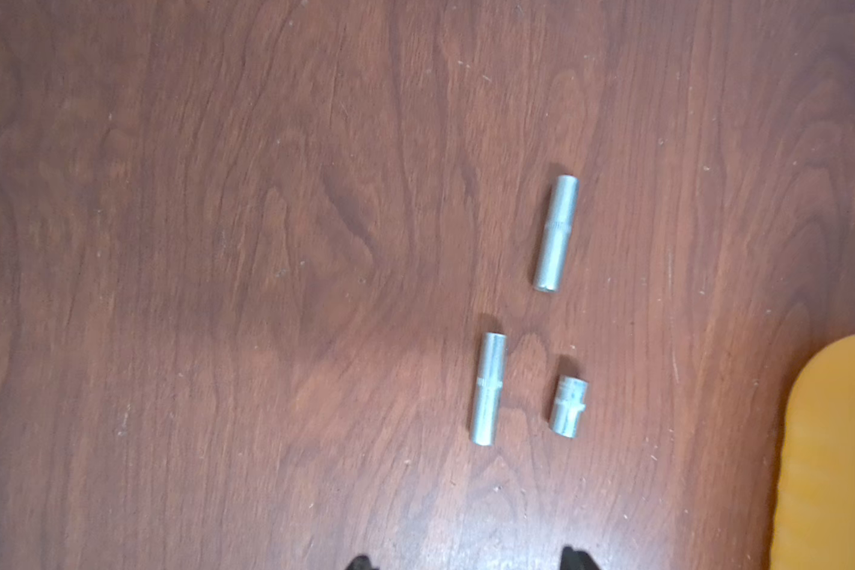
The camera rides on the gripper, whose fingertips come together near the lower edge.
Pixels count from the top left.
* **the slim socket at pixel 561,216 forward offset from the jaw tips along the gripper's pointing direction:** 12 cm
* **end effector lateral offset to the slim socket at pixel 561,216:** 4 cm right
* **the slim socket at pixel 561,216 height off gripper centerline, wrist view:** 5 cm up
